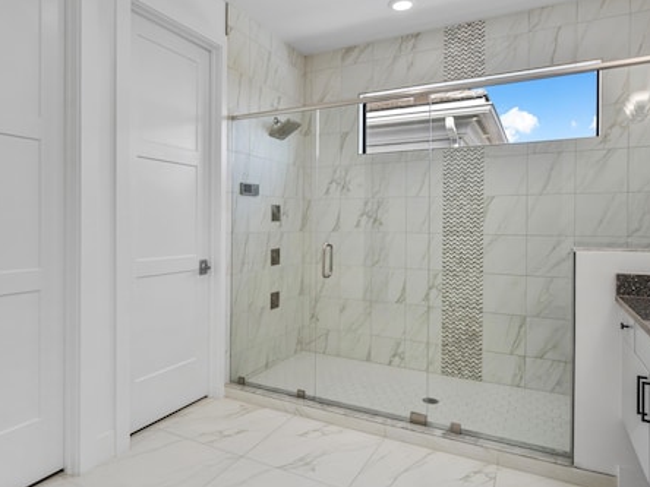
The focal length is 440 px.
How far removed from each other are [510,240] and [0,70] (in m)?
2.77

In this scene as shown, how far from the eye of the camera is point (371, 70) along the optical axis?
357 centimetres

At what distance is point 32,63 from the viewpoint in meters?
1.78

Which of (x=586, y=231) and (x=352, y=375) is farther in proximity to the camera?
(x=352, y=375)

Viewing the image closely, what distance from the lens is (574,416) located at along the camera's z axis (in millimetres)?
2127

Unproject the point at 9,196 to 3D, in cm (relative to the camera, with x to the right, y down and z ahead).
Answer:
(-129, -19, 172)

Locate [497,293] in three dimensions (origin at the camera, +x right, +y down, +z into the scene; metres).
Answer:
(1.07, 0.31, 2.88)

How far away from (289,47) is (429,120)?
56.0 inches

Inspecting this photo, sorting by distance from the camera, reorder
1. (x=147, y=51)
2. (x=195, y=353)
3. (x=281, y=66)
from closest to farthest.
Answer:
(x=147, y=51) → (x=195, y=353) → (x=281, y=66)

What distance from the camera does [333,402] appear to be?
2764 millimetres

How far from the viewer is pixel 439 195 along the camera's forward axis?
9.39 ft

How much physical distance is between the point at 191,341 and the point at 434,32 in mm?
2818

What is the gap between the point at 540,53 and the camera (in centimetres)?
306

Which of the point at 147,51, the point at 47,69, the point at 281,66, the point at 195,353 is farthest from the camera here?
the point at 281,66

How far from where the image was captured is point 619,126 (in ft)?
8.92

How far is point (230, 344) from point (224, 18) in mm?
2181

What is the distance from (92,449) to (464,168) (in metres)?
2.61

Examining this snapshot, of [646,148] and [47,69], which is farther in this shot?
[646,148]

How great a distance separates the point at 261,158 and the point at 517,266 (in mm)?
1778

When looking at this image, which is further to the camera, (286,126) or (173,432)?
(286,126)

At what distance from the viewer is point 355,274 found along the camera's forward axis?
3.04m

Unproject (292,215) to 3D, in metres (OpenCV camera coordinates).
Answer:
(-0.24, -0.20, 3.06)

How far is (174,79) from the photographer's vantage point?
8.29 ft
